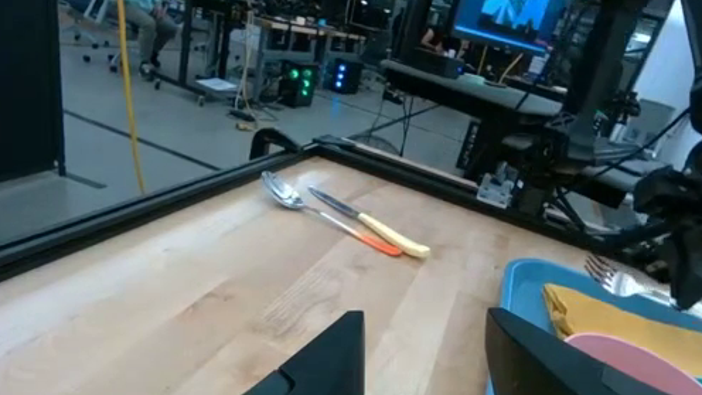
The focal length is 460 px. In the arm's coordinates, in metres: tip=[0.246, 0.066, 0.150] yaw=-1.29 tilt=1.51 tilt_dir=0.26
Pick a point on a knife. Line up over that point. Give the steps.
Knife: pixel (418, 251)
Where the gripper would land: below the image
Offset right in the image ≈ 0.074 m
Offset up in the image ≈ 0.392 m
Image right, in the arm's axes = (cos(yaw), sin(yaw)) = (cos(-1.29), sin(-1.29)) = (0.277, -0.961)
Image up, in the arm's axes = (-sin(yaw), cos(yaw)) = (0.961, 0.277)
Move = offset right × image right + offset up × image up = 0.074 × (0.277, -0.961) + 0.392 × (0.961, 0.277) = (0.397, 0.037) m
New position = tip + move = (0.246, 0.066) + (0.397, 0.037) = (0.643, 0.103) m
Length of the move = √(0.397² + 0.037²) = 0.399 m
Lined up already (within 0.02 m)? 0.399 ≥ 0.02, so no
